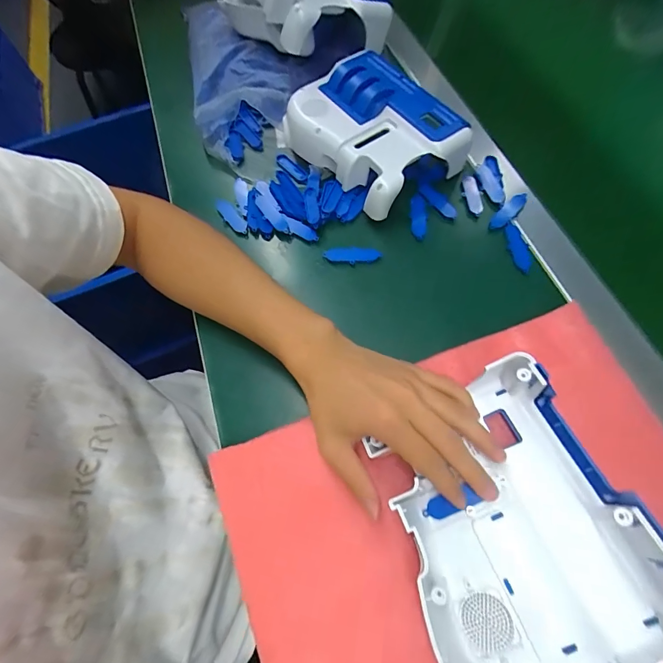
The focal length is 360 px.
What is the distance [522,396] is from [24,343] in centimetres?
34.7

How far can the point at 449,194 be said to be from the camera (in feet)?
1.303

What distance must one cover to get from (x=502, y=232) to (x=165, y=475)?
414mm

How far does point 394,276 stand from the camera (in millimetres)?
376

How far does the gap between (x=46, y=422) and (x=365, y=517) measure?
0.239 metres

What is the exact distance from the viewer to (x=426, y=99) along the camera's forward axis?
1.225 ft

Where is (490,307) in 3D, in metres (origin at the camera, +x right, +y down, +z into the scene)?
(0.162, -0.025, 0.367)

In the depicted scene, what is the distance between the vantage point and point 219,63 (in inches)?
18.03

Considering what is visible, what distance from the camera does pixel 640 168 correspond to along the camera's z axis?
0.844m

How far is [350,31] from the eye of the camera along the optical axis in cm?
40.5

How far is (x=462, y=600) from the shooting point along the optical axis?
9.35 inches

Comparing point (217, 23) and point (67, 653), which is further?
point (217, 23)

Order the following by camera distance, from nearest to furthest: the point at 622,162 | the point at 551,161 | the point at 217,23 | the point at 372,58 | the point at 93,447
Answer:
the point at 93,447 → the point at 372,58 → the point at 217,23 → the point at 622,162 → the point at 551,161

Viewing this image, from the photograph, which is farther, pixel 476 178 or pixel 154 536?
pixel 476 178

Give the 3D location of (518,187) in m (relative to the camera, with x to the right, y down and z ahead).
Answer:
(0.228, -0.176, 0.442)

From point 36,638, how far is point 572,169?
135.9 cm

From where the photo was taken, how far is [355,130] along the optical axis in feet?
1.247

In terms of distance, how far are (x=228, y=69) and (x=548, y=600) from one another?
1.987 feet

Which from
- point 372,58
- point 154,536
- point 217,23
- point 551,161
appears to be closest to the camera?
point 154,536

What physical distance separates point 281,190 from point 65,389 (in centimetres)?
28.5

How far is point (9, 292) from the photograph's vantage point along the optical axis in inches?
8.70

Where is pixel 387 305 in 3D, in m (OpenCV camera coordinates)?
(0.061, -0.028, 0.391)

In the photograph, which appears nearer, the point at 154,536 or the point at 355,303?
the point at 154,536
